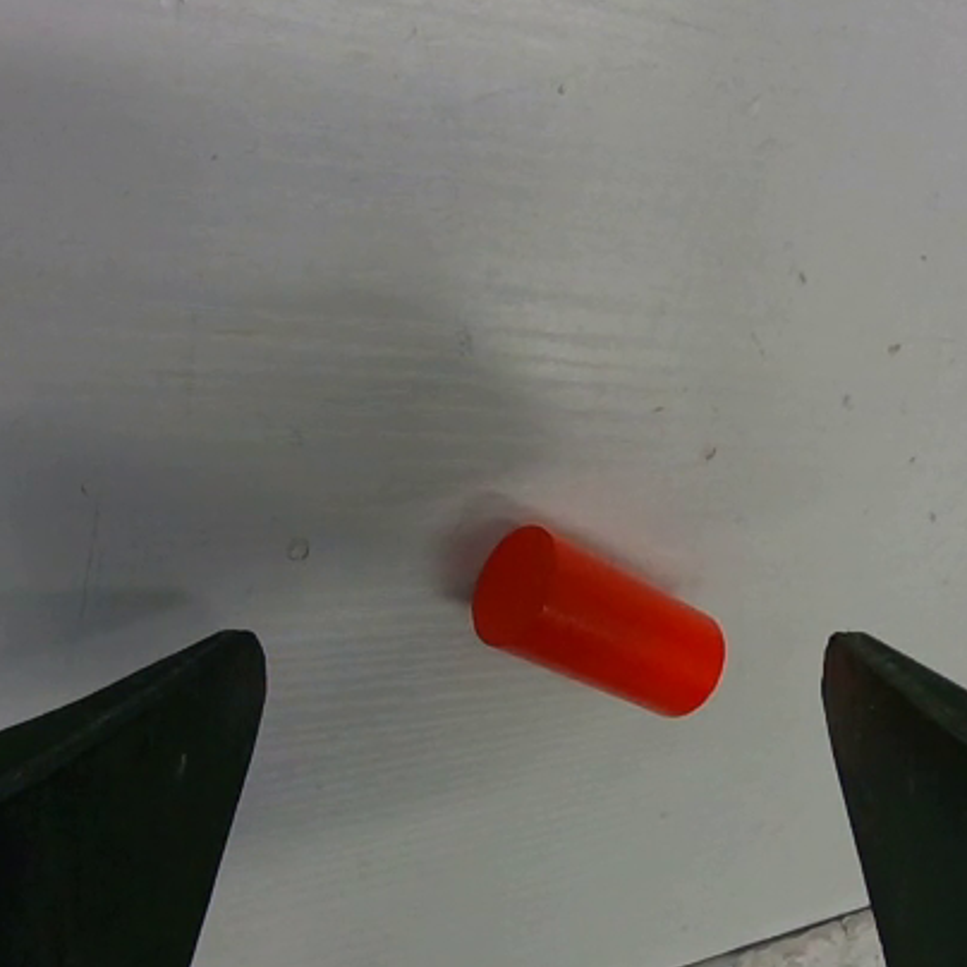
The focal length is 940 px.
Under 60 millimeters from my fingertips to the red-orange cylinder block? Yes
